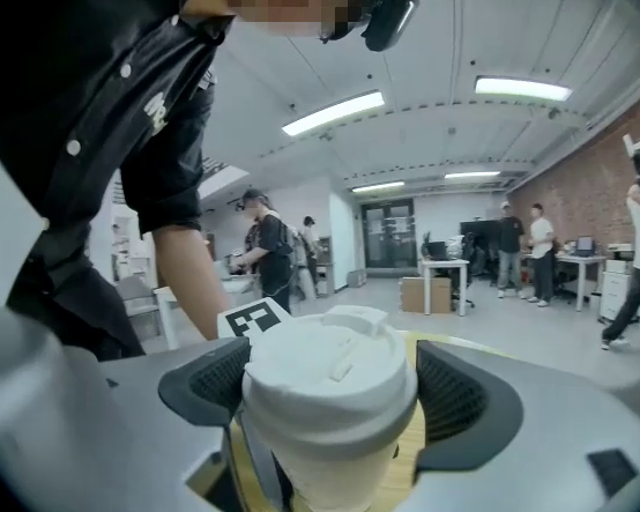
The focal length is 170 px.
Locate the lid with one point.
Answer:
(327, 373)

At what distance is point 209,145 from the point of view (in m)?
2.53

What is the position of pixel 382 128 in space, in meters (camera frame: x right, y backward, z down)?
(0.979, -2.328, -2.039)

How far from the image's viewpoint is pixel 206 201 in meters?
5.06

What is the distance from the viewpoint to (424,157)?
305.7 cm

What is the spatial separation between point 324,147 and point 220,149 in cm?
192.9

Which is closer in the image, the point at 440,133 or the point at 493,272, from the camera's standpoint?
the point at 440,133

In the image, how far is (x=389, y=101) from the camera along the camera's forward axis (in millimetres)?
1728

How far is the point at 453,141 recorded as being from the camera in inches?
91.33

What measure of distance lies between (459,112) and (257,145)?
10.793 ft

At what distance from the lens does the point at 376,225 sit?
17.754 feet

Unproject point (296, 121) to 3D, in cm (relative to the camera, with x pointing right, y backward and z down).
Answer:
(-29.6, -175.2, -156.3)

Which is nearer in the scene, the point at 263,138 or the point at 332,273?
the point at 263,138

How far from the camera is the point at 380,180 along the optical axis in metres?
4.14

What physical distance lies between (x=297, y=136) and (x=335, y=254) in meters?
2.56

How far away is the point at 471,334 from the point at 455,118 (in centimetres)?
299.7

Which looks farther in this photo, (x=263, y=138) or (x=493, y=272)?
(x=493, y=272)

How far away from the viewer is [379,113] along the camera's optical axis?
1996 millimetres
